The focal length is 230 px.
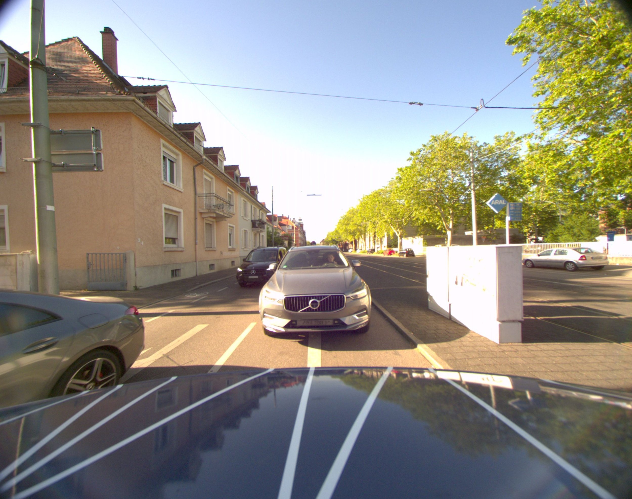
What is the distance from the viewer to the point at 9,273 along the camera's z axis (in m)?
5.67

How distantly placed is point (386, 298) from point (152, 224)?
10.4 metres

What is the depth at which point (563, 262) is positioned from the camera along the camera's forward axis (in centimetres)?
1438

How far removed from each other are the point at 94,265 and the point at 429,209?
3400 cm

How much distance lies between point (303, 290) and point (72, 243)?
11.0 meters

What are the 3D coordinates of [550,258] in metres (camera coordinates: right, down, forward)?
(15.13, 0.63, 15.08)

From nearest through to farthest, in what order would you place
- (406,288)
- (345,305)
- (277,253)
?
1. (345,305)
2. (406,288)
3. (277,253)

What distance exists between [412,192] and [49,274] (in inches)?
1152

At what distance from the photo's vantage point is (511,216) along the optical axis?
24.0 m

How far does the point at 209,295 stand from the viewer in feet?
29.9

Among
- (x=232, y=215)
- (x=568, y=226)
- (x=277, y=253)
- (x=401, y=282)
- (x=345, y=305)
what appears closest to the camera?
(x=345, y=305)

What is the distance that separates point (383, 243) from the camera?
72.8m

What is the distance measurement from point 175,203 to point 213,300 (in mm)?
6762

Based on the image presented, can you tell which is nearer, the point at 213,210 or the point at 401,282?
the point at 401,282

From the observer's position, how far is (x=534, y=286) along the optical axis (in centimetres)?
851

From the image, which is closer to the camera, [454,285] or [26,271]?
[454,285]

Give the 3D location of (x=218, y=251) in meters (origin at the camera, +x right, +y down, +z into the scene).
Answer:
(-7.35, 0.13, 17.19)

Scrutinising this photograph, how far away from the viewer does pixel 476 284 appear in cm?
361

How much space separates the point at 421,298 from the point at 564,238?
26.8 m

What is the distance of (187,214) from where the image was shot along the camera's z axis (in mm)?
13123

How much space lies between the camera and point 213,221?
54.2ft

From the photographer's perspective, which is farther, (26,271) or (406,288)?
(406,288)

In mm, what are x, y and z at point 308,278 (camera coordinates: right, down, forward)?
(-143, 564, 4380)
